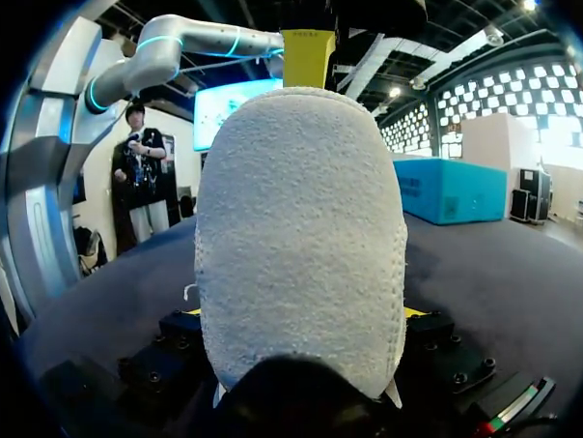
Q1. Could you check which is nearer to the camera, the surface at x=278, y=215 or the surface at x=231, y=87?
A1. the surface at x=278, y=215

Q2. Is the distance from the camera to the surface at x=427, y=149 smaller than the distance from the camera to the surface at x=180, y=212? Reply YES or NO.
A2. NO

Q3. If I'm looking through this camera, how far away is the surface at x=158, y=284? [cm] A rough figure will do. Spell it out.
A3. nineteen centimetres

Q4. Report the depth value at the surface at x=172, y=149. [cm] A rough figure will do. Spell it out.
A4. two hundred eighty centimetres

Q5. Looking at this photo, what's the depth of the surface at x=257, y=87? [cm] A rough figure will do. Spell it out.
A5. one hundred fifty-nine centimetres

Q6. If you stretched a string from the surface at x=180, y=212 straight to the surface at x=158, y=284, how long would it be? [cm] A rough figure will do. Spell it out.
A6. three hundred twenty-three centimetres

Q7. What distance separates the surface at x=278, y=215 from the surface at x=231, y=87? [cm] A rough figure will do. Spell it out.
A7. two hundred eight centimetres

